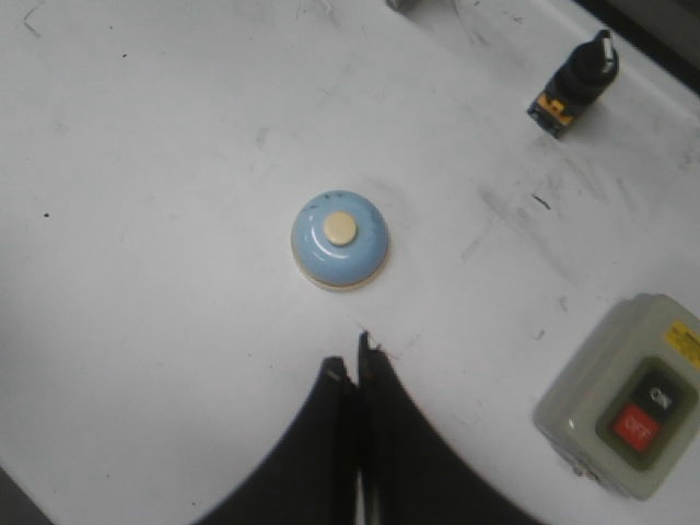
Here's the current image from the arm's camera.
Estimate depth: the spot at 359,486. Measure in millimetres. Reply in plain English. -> Along the camera's viewing axis, the spot at 359,486 is 115 millimetres out.
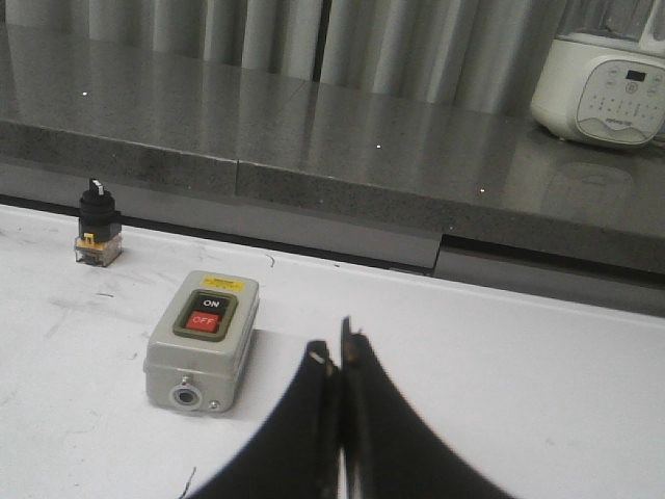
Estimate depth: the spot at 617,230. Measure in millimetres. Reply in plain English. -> Along the camera's viewing axis, the spot at 617,230 is 518 millimetres out.
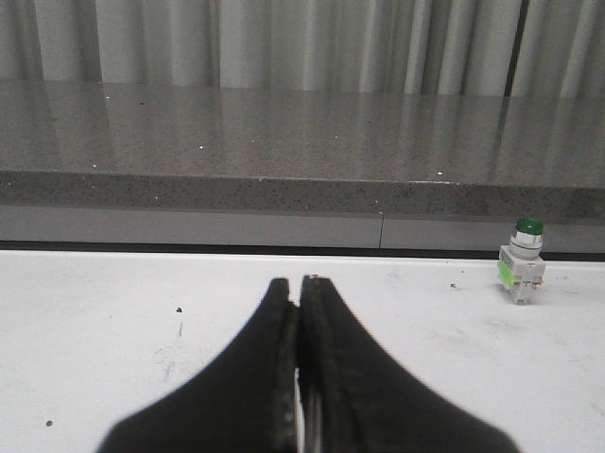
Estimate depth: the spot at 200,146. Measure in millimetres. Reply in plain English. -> Along the camera's viewing axis, the spot at 200,146 is 612 millimetres out.
